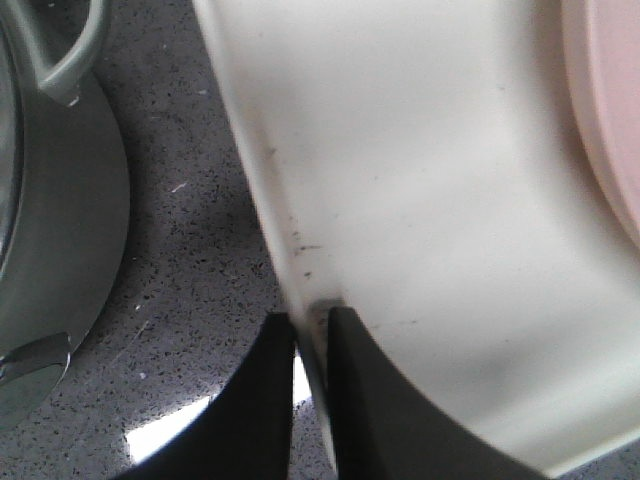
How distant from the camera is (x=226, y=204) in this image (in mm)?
291

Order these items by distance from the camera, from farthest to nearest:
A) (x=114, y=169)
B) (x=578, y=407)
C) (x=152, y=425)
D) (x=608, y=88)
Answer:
(x=152, y=425) > (x=114, y=169) > (x=578, y=407) > (x=608, y=88)

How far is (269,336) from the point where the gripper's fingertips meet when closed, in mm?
24

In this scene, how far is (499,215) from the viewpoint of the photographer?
0.14 meters

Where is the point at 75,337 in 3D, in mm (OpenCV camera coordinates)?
(-108, 55, 228)

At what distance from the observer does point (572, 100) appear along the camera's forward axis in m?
0.12

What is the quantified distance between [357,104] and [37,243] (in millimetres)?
122

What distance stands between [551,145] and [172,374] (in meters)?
0.23

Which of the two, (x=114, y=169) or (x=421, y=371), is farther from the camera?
(x=114, y=169)

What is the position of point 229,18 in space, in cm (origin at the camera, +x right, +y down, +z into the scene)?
(-2.1, -5.1, 12.7)

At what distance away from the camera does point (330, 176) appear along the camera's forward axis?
13.0cm

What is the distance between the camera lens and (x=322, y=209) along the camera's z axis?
0.13m

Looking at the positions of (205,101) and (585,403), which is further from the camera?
(205,101)

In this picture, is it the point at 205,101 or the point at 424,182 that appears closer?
the point at 424,182

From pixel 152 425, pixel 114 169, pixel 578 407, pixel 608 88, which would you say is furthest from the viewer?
pixel 152 425

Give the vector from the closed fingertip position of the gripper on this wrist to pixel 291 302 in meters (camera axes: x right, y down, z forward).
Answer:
(-0.005, -0.008, 0.006)

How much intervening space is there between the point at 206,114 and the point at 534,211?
21.1 centimetres

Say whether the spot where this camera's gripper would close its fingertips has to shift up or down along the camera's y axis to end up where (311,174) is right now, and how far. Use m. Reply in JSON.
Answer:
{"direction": "up", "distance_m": 0.042}

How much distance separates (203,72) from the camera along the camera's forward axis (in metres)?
0.30

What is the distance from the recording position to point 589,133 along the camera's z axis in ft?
0.41

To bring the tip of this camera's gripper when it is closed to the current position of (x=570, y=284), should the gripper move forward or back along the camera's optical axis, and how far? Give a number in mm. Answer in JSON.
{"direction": "forward", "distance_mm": 20}

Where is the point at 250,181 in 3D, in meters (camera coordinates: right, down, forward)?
(-0.016, -0.010, 0.135)

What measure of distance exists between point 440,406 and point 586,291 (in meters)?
0.05

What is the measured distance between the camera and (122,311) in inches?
11.08

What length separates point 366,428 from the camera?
0.231 feet

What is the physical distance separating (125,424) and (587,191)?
0.26 m

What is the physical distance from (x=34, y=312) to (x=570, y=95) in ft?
0.61
